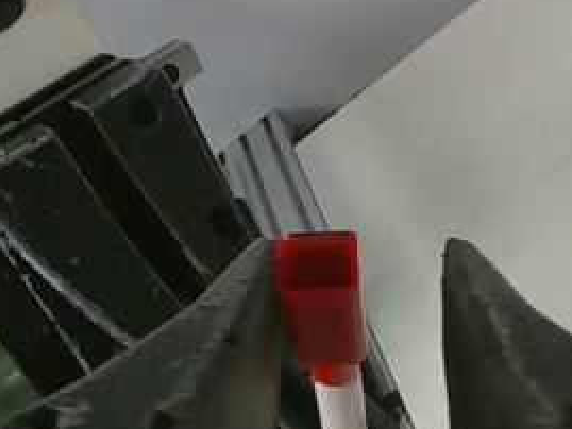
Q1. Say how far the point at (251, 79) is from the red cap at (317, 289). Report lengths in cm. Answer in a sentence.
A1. Going straight from the point at (251, 79) to the red cap at (317, 289) covers 71.7 centimetres.

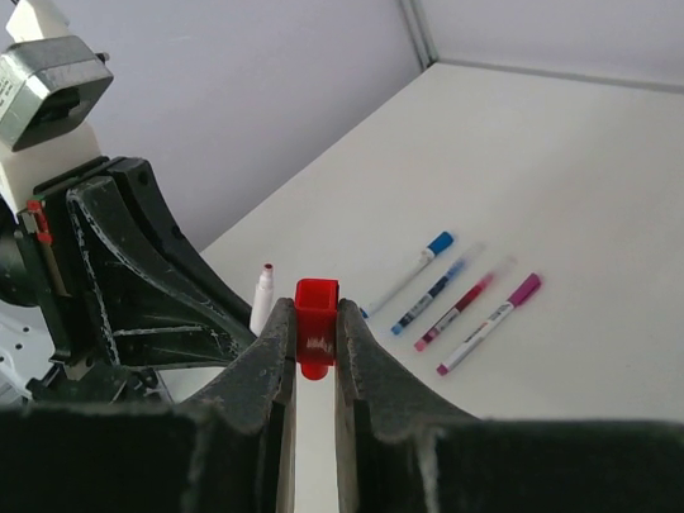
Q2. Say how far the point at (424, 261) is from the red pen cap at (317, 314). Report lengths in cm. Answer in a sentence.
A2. Going straight from the point at (424, 261) to the red pen cap at (317, 314) covers 46.1 centimetres.

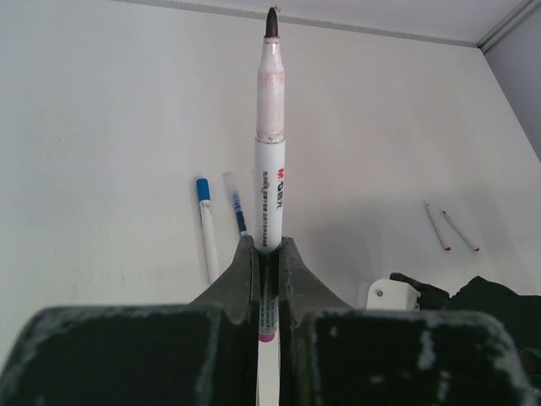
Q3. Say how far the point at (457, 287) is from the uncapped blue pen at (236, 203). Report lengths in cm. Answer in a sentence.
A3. Going straight from the point at (457, 287) to the uncapped blue pen at (236, 203) covers 37.5 centimetres.

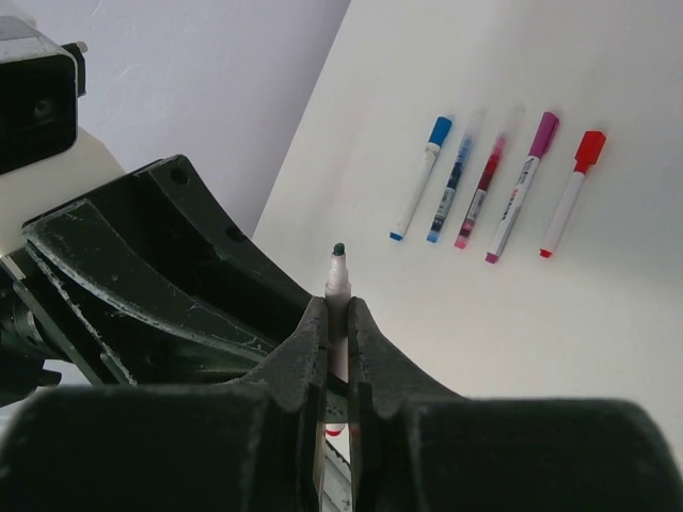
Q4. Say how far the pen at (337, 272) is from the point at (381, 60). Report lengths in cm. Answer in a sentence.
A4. Going straight from the pen at (337, 272) to the point at (381, 60) covers 55.6 centimetres.

